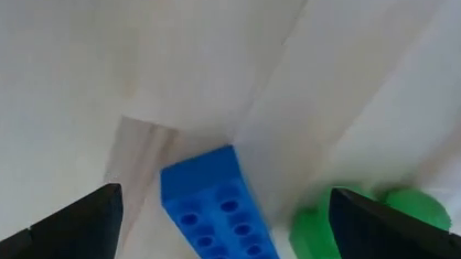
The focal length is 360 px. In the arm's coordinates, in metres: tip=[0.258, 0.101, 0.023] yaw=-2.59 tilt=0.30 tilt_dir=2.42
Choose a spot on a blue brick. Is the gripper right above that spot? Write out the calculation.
Blue brick: pixel (218, 214)
Where the gripper would land: (213, 129)
Gap right in the picture ≈ 0.000 m
Gap up in the picture ≈ -0.026 m
Picture right, in the arm's axes = (cos(yaw), sin(yaw)) = (cos(-2.59), sin(-2.59)) = (-0.852, -0.524)
Picture up, in the arm's axes = (-sin(yaw), cos(yaw)) = (0.524, -0.852)
Move = gap right × picture right + gap up × picture up = 0.000 × (-0.852, -0.524) + (-0.026) × (0.524, -0.852) = (-0.014, 0.022) m
New position = tip + move = (0.258, 0.101) + (-0.014, 0.022) = (0.244, 0.123) m
Distance to move = √((-0.014)² + 0.022²) = 0.026 m
Lined up (within 0.02 m)? 0.026 ≥ 0.02, so no
